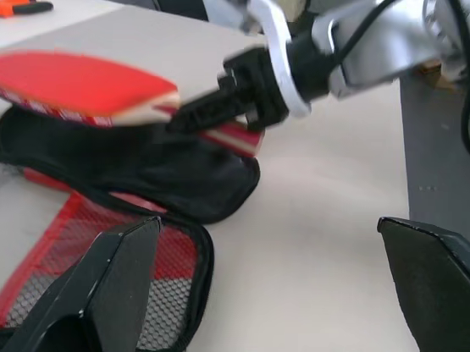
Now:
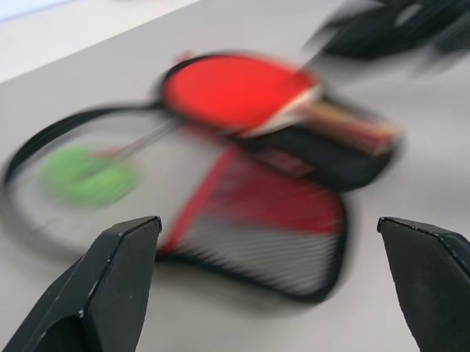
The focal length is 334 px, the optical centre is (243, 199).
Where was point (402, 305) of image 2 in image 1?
on the gripper
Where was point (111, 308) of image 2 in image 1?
on the gripper
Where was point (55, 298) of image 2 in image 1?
on the gripper
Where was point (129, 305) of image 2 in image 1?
on the gripper
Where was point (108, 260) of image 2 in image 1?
on the gripper
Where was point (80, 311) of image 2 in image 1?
on the gripper
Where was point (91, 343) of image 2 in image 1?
on the gripper
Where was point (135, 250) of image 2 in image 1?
on the gripper
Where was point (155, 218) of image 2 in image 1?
on the gripper
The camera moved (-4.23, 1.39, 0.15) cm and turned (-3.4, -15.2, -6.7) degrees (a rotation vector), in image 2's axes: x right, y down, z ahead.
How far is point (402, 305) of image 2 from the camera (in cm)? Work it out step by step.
Same point in image 1: it moves with the camera, so can't triangulate
Depth: about 9.1 cm
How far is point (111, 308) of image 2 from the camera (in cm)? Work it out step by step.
Same point in image 1: it moves with the camera, so can't triangulate
Depth: about 6.6 cm
